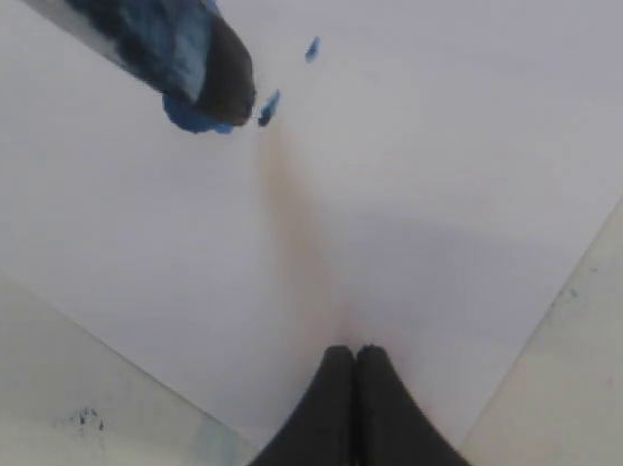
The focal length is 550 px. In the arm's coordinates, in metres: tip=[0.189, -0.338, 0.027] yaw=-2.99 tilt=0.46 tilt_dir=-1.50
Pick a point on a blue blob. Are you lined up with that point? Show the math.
Blue blob: at (312, 50)
Spot straight below the gripper: (351, 380)
Offset right in the picture ~ -0.010 m
Offset up in the picture ~ 0.081 m
Picture right, in the arm's axes = (cos(yaw), sin(yaw)) = (cos(-2.99), sin(-2.99)) = (-0.989, -0.151)
Picture up, in the arm's axes = (-sin(yaw), cos(yaw)) = (0.151, -0.989)
Move = offset right * picture right + offset up * picture up = -0.010 * (-0.989, -0.151) + 0.081 * (0.151, -0.989) = (0.022, -0.079) m
Target = tip + move = (0.189, -0.338) + (0.022, -0.079) = (0.211, -0.417) m
Length of the move = sqrt(0.022**2 + (-0.079)**2) = 0.082 m
Lined up (within 0.02 m)? 0.082 >= 0.02, so no
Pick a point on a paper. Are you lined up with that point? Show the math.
Paper: at (439, 166)
Spot straight below the gripper: (351, 380)
Offset right in the picture ~ 0.022 m
Offset up in the picture ~ 0.052 m
Picture right, in the arm's axes = (cos(yaw), sin(yaw)) = (cos(-2.99), sin(-2.99)) = (-0.989, -0.151)
Picture up, in the arm's axes = (-sin(yaw), cos(yaw)) = (0.151, -0.989)
Move = offset right * picture right + offset up * picture up = 0.022 * (-0.989, -0.151) + 0.052 * (0.151, -0.989) = (-0.014, -0.055) m
Target = tip + move = (0.189, -0.338) + (-0.014, -0.055) = (0.175, -0.393) m
Length of the move = sqrt((-0.014)**2 + (-0.055)**2) = 0.057 m
Lined up (within 0.02 m)? 0.057 >= 0.02, so no
